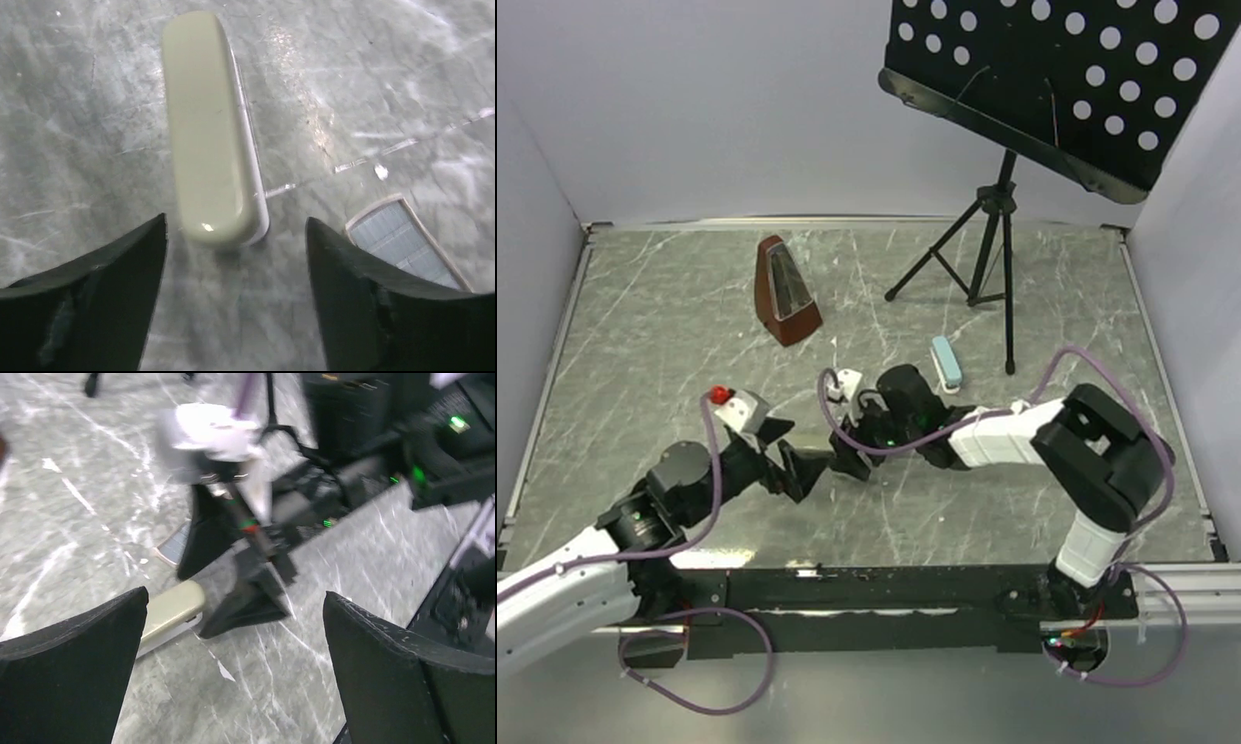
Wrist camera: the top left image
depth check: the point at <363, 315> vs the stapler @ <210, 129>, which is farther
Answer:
stapler @ <210, 129>
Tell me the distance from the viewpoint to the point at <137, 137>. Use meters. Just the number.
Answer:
0.182
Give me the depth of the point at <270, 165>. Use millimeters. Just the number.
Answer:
168
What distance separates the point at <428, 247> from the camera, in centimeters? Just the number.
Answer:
15.0
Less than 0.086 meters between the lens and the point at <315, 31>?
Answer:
nope
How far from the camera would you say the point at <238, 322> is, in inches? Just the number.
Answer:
6.5
